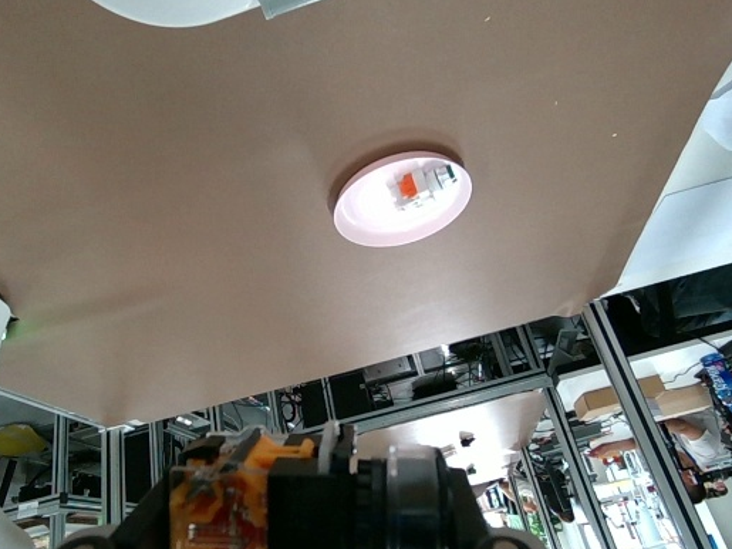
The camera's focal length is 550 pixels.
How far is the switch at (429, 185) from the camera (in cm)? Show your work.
Actual size ≈ 8.0 cm
Edges: (394, 196), (456, 177)
Size in pixels = √((456 − 394)² + (196 − 177)²) = 65 px
Distance from the camera = focal length × actual size ÷ size in pixels = 550 × 8.0 ÷ 65 = 67.7 cm
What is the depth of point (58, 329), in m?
0.843
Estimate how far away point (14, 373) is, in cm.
94.7
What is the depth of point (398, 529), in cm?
12.6
